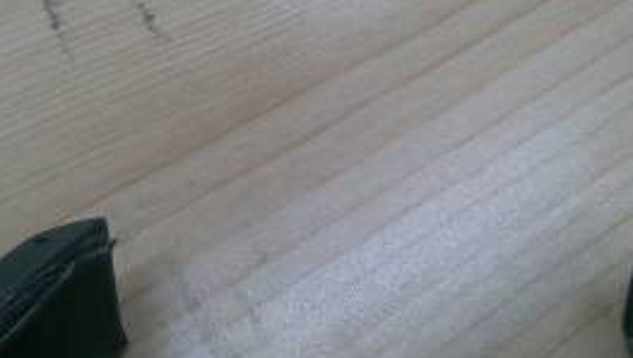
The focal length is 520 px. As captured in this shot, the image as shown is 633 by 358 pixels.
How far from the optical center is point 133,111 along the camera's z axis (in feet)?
0.39

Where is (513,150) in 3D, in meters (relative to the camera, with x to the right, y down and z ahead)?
(0.043, -0.006, 0.114)

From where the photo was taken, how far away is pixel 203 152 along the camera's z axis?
0.373 ft

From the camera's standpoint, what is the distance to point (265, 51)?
12.7 cm

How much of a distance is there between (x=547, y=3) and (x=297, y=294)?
9.8cm

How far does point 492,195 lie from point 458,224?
1.0 centimetres

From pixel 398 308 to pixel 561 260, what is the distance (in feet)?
0.11

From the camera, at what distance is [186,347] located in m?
0.09

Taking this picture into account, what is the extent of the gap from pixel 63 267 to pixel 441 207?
0.233 ft

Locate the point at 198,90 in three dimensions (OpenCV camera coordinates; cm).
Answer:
(-2.7, -2.1, 12.2)

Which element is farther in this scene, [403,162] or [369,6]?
[369,6]

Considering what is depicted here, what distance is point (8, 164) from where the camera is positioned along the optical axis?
0.11 meters

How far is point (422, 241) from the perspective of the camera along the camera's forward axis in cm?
10.4

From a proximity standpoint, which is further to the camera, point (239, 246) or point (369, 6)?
point (369, 6)

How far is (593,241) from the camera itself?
0.340ft

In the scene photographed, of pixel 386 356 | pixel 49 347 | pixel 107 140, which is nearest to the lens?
pixel 49 347

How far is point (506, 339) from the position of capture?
0.09 metres

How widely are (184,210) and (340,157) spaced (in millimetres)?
35

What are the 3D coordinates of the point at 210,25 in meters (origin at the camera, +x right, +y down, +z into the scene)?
(-0.026, -0.038, 0.132)

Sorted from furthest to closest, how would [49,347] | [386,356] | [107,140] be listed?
1. [107,140]
2. [386,356]
3. [49,347]

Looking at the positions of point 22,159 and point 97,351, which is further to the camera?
point 22,159

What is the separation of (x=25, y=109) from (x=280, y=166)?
0.06 meters

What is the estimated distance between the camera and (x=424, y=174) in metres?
0.11
